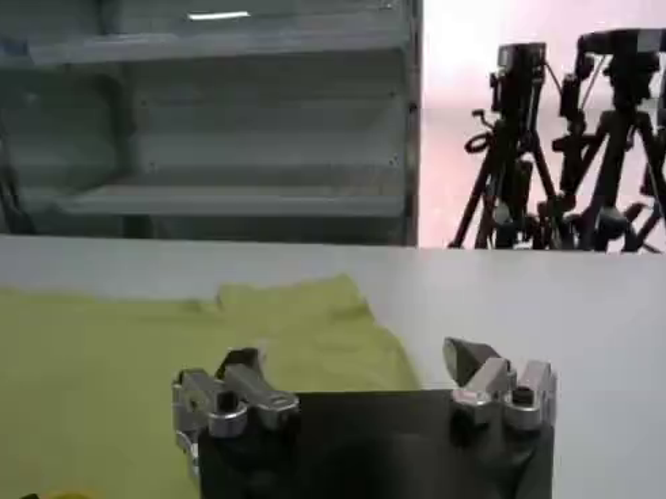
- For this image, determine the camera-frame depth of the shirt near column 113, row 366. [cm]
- ~37.6 cm
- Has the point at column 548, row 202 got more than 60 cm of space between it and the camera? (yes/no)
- yes
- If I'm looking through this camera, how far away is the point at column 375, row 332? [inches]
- ~15.7 in
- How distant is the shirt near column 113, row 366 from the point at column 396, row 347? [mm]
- ~236 mm
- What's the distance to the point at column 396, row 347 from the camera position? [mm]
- ~375 mm
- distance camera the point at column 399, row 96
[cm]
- ~129.3 cm
